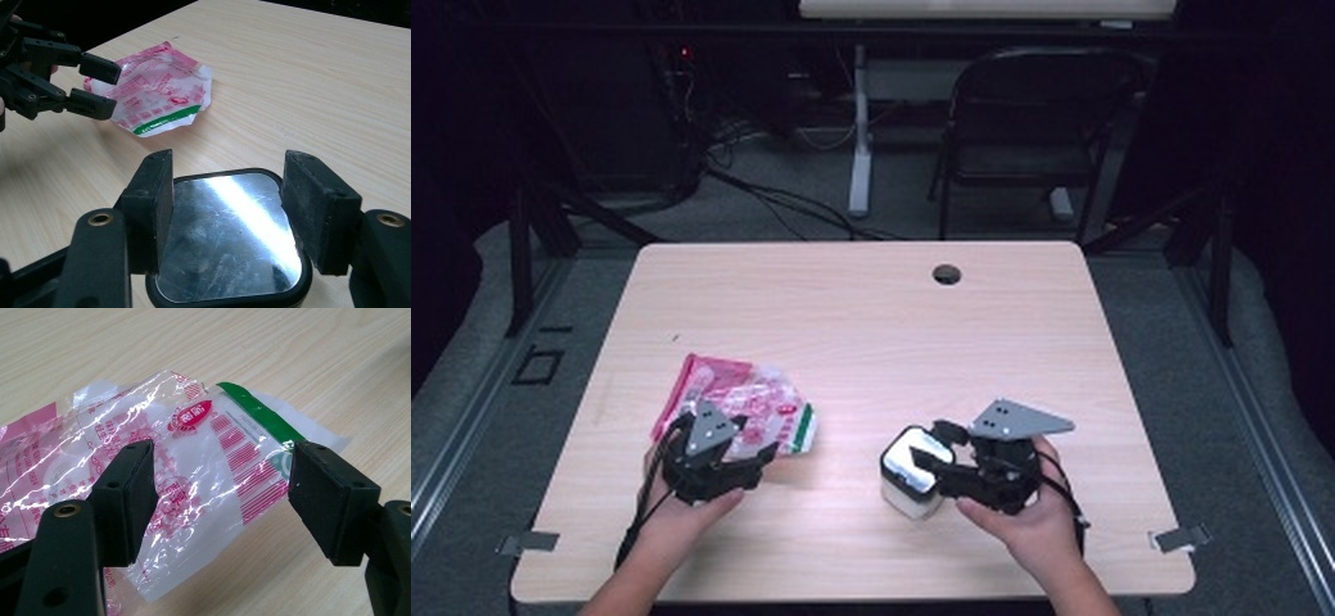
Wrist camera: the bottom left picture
Estimate depth: the bag seen at (184, 465). 14.7 cm
Give me the direct distance from the bag seen at (184, 465) to point (21, 372). 20.6 cm
How far is point (184, 485) from where the picture was taken? 13.9 cm
Estimate depth: point (351, 545). 7.5 cm
Kindly provide the distance between point (351, 545) and point (55, 320). 34.9 cm
how far away is point (381, 590) from the camera in this shot 6.5 cm
Is point (121, 336) farther from the camera than point (217, 429), or is it the other way around? Point (121, 336)
